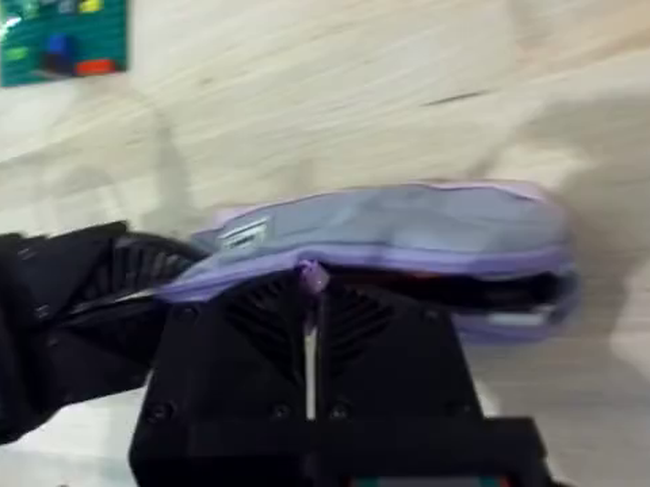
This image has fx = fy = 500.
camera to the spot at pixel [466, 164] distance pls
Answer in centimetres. 28.1
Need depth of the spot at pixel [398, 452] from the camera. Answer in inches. 3.9
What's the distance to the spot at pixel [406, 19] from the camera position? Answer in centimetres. 29.0
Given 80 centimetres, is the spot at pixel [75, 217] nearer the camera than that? Yes
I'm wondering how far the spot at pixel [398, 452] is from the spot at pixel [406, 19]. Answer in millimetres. 260
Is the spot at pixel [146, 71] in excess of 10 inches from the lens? Yes
